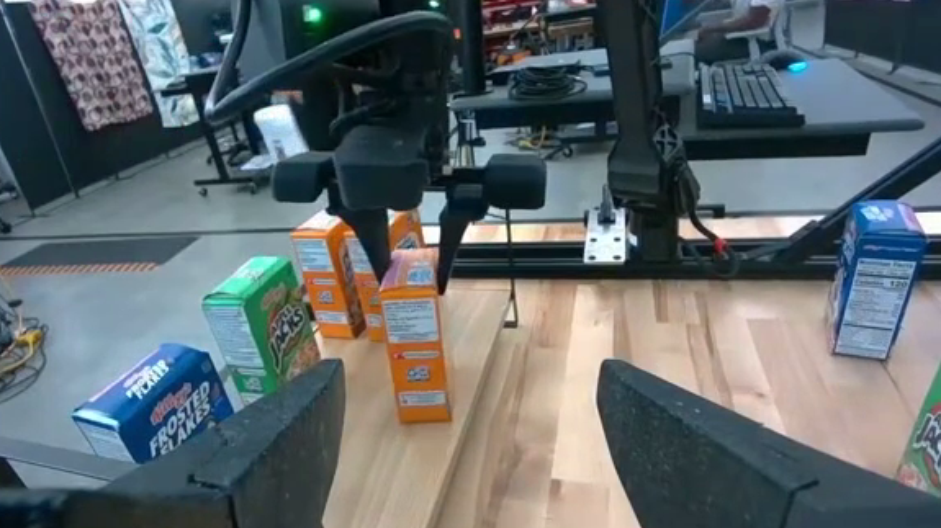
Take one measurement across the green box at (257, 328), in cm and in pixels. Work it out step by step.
Physical size ≈ 8.7 cm
Opposite edges: (216, 344), (310, 309)
Size in the image = √((310 - 216)² + (344 - 309)²) = 100 px
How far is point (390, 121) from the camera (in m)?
0.324
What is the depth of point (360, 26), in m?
0.282
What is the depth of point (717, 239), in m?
0.637
